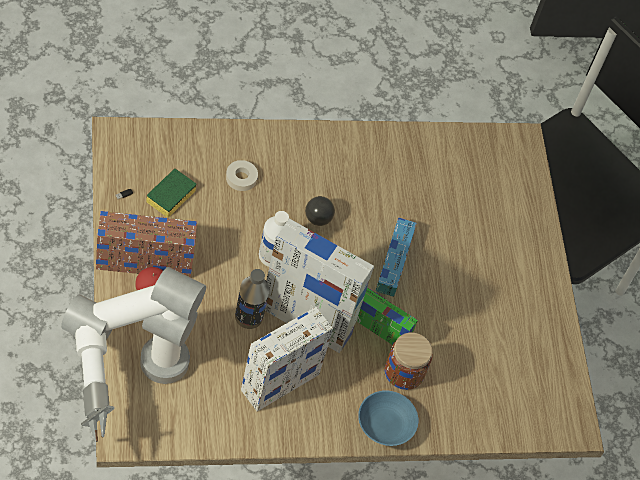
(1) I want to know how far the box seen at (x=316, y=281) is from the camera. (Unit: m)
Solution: 3.29 meters
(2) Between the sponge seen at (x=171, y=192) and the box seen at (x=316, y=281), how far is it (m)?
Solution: 0.47 meters
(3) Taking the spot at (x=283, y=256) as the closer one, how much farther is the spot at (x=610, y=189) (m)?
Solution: 1.12 meters
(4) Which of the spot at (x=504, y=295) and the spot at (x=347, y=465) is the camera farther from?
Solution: the spot at (x=347, y=465)
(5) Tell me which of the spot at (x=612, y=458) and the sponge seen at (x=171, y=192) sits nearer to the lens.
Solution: the sponge seen at (x=171, y=192)
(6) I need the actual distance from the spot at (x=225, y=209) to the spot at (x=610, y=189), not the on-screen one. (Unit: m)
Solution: 1.28 meters
